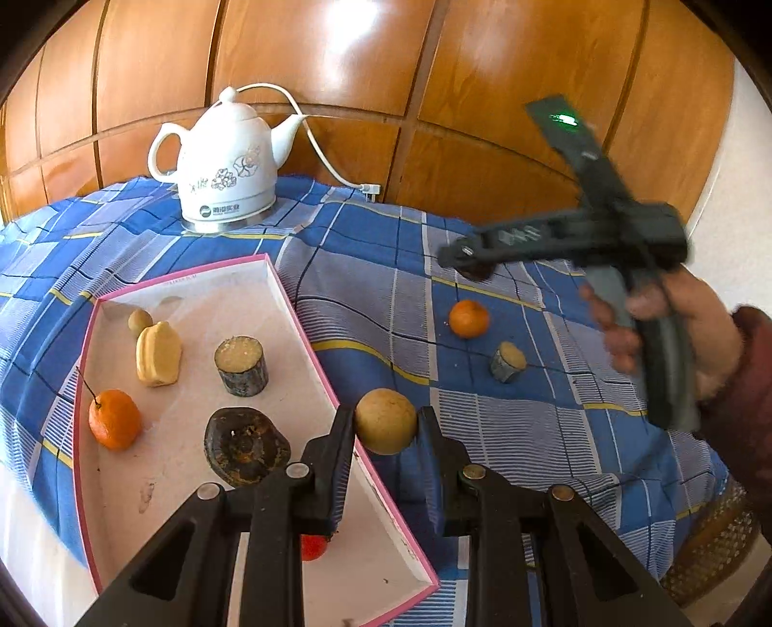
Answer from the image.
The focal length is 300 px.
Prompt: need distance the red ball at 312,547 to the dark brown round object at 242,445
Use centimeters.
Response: 6.6

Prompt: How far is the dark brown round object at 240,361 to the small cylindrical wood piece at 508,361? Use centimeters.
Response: 21.6

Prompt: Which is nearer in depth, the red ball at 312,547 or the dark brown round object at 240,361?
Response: red ball

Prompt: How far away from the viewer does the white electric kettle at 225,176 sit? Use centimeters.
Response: 28.7

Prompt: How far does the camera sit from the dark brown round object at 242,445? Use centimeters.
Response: 14.0

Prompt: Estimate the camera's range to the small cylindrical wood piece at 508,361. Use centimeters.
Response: 24.7

